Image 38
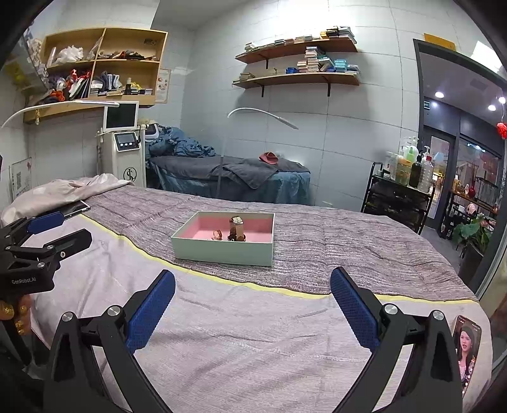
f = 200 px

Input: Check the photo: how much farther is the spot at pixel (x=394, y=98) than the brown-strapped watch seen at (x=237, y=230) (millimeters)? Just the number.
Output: 501
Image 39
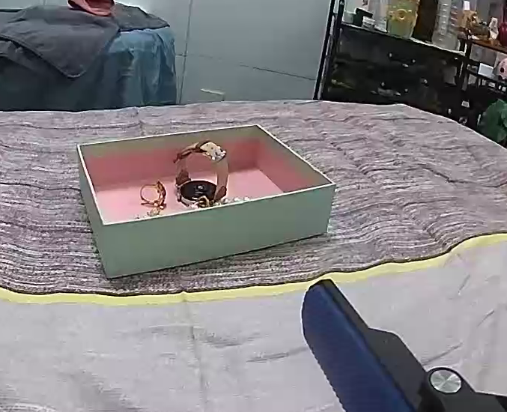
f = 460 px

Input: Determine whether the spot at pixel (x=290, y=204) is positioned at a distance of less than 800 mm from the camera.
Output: yes
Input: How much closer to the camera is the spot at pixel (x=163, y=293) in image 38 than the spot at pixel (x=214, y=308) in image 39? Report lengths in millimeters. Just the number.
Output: 224
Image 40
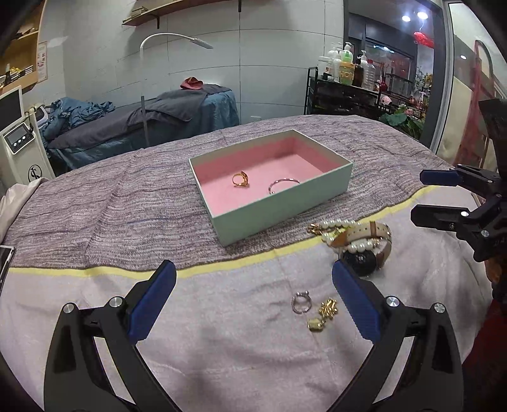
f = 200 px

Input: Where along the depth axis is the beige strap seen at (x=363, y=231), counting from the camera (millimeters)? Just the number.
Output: 148
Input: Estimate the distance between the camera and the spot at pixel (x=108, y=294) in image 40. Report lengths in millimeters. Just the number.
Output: 150
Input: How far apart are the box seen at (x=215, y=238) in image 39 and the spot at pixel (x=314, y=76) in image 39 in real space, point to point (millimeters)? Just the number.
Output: 1322
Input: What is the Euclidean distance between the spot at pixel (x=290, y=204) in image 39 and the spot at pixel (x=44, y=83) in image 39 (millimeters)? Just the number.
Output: 791
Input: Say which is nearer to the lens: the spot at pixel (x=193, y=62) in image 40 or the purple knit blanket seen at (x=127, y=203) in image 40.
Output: purple knit blanket seen at (x=127, y=203) in image 40
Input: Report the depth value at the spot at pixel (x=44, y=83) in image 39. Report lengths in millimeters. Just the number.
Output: 930
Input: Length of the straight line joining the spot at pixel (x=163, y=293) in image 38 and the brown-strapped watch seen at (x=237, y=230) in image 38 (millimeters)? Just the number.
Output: 320
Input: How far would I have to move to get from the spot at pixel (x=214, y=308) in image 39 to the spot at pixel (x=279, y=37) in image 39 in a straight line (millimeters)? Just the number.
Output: 1367
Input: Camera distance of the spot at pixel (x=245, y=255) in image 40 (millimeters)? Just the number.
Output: 207
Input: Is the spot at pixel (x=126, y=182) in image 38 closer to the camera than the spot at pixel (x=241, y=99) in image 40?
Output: yes
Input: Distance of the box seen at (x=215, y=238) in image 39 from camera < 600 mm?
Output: yes
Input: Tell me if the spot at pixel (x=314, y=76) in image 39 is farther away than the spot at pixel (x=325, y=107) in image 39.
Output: yes
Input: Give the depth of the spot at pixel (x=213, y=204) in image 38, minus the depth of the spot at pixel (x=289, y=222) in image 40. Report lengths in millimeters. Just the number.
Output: 427
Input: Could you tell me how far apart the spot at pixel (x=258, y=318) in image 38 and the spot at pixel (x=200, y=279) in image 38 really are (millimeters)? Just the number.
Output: 128
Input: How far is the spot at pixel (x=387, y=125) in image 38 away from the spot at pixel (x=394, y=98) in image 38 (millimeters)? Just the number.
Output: 228
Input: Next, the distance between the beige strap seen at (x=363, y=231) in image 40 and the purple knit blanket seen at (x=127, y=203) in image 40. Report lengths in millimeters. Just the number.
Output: 332
